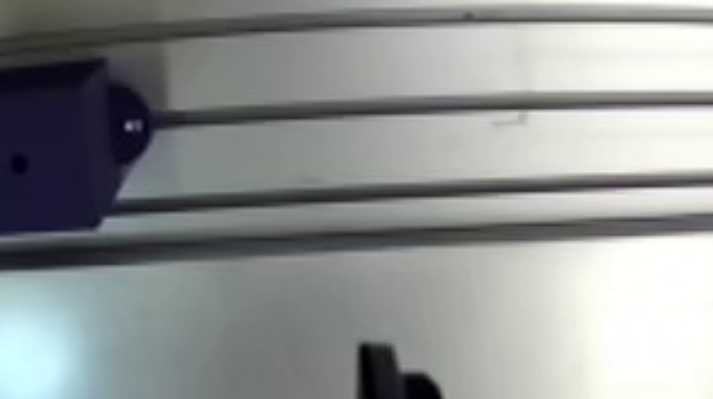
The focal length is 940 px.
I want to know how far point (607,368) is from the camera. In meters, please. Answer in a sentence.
Point (607,368) has a depth from the camera of 0.571 m.

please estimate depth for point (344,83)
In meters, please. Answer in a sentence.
Point (344,83) sits 0.513 m from the camera.

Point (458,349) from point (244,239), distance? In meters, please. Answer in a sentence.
Point (244,239) lies at a distance from point (458,349) of about 0.145 m.

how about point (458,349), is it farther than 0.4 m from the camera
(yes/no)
yes

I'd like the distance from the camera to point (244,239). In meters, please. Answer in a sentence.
Measured from the camera, point (244,239) is 0.540 m away.

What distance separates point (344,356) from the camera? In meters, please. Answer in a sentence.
Point (344,356) lies at roughly 0.557 m from the camera.

